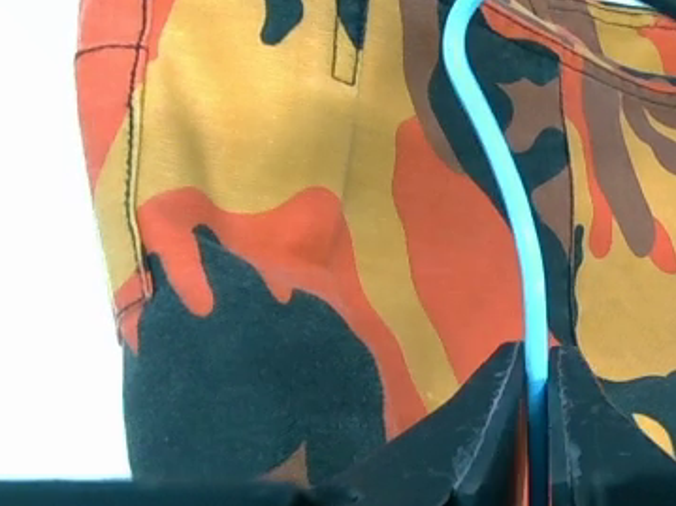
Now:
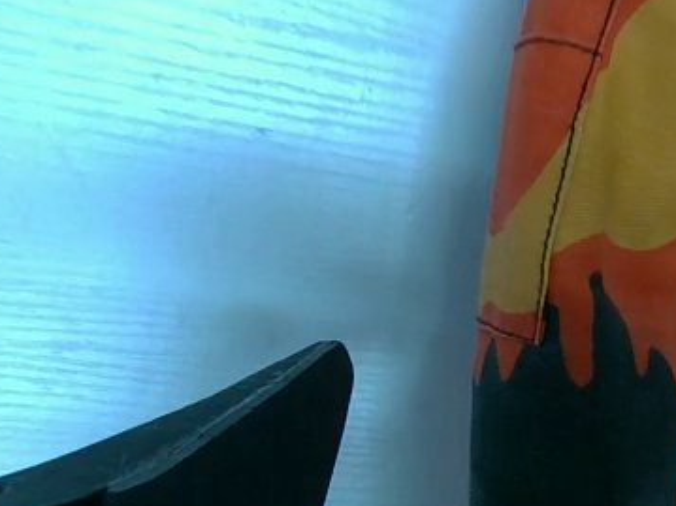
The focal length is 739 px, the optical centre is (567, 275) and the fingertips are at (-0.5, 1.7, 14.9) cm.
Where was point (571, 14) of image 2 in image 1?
[106, 25]
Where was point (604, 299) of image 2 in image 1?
[217, 247]
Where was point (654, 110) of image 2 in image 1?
[221, 86]
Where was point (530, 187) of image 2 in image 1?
[103, 165]
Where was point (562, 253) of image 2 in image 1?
[146, 205]
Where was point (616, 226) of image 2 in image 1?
[218, 195]
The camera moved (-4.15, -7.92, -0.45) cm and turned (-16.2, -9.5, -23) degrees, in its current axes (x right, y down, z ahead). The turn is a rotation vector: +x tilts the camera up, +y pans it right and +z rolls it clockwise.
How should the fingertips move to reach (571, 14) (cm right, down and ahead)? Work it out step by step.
Match in image 1: (106, 25)
Lens distortion: small
Corrected for the turn = (106, 25) rotated by (16.2, 9.5, 23) degrees = (380, -367)
Shift in y = -367 - 14 = -381 px
Pixels from centre = -367 - 275 = -642 px
Depth = (focal length * move down - pixels from centre * move ahead) / shift = (739 * (-7.92) - (-642) * (-0.45)) / (-381) = (-5852.88 - 288.9) / (-381) = -6141.78 / (-381) = 16.1 cm
Right of the camera = (x - centre x) * depth / focal length = (571 - 567) * 16.1 / 739 = 0.1 cm
Down from the camera = (y - centre y) * depth / focal length = (14 - 275) * 16.1 / 739 = -5.7 cm
From the fingertips = (right, down, depth) - fingertips = (0.1, -5.7, 16.1) - (-0.5, 1.7, 14.9) = (0.6, -7.4, 1.2) cm
Between the fingers? no
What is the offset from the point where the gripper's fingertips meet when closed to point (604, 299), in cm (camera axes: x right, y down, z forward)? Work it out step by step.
Match in image 1: (217, 247)
Lens distortion: small
Corrected for the turn = (217, 247) rotated by (16.2, 9.5, 23) degrees = (415, -73)
Shift in y = -73 - 299 = -372 px
Pixels from centre = -73 - 275 = -348 px
Depth = (focal length * move down - pixels from centre * move ahead) / shift = (739 * (-7.92) - (-348) * (-0.45)) / (-372) = (-5852.88 - 156.6) / (-372) = -6009.48 / (-372) = 16.2 cm
Right of the camera = (x - centre x) * depth / focal length = (604 - 567) * 16.2 / 739 = 0.8 cm
Down from the camera = (y - centre y) * depth / focal length = (299 - 275) * 16.2 / 739 = 0.5 cm
From the fingertips = (right, down, depth) - fingertips = (0.8, 0.5, 16.2) - (-0.5, 1.7, 14.9) = (1.3, -1.2, 1.3) cm
Between the fingers? no
